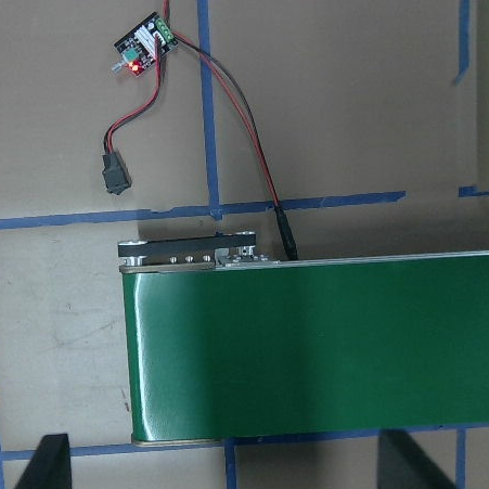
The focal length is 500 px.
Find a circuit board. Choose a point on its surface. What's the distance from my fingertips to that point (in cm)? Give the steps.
Where the fingertips would meet: pixel (219, 442), depth ≈ 16.0 cm
Circuit board: pixel (136, 46), depth ≈ 46.6 cm
Ahead = object depth - fingertip depth = 46.6 - 16.0 = 30.6 cm
Right of the fingertips ≈ -5.4 cm
Down from the fingertips ≈ -25.8 cm
Distance = √(ahead² + right² + down²) = √(30.6² + (-5.4)² + (-25.8)²) = 40.4 cm
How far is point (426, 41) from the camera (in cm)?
47.1
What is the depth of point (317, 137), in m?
0.482
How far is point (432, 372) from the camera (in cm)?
43.6
